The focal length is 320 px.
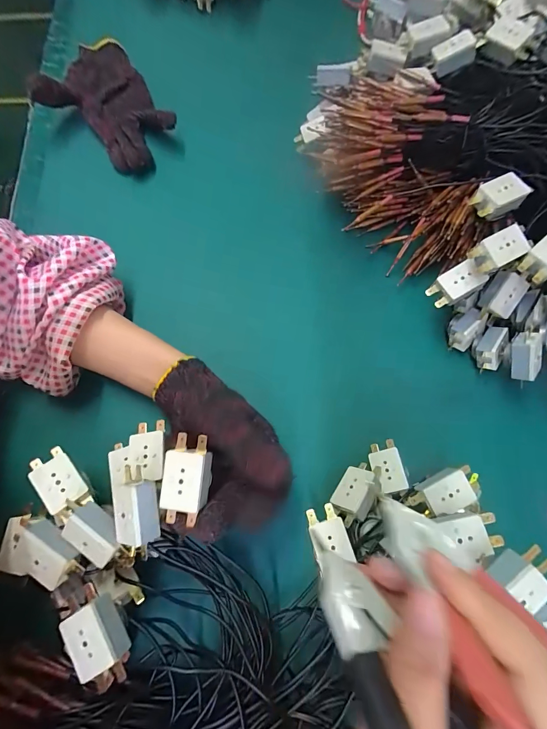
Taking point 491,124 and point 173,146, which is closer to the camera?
point 491,124

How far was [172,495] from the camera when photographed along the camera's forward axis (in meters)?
0.215

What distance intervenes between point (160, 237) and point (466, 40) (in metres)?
0.471

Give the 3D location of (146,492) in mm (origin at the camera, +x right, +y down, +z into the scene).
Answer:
(-84, 85, 214)

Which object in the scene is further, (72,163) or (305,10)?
(305,10)

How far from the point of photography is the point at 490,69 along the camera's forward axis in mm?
354

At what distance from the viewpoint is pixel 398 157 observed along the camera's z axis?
13.36 inches

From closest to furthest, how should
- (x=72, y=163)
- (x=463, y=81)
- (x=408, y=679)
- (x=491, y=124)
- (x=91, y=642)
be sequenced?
(x=408, y=679)
(x=91, y=642)
(x=491, y=124)
(x=463, y=81)
(x=72, y=163)

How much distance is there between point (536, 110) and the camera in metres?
0.314

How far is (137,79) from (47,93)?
0.104 metres

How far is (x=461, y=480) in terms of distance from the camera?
0.255 m

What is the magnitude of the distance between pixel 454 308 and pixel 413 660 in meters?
0.321

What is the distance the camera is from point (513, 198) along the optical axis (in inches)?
11.46

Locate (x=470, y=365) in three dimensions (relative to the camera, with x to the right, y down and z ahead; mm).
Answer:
(210, 2, 341)

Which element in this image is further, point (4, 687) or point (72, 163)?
point (72, 163)

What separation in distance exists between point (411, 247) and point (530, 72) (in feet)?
0.673

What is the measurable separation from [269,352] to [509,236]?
453mm

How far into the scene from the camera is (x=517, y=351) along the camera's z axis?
0.291m

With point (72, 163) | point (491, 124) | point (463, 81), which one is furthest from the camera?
point (72, 163)

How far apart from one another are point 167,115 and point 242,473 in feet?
1.379

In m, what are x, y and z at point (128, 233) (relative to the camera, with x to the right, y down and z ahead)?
(-0.246, -0.222, 0.570)

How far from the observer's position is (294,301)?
23.46 inches

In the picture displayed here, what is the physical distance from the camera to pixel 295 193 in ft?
1.614
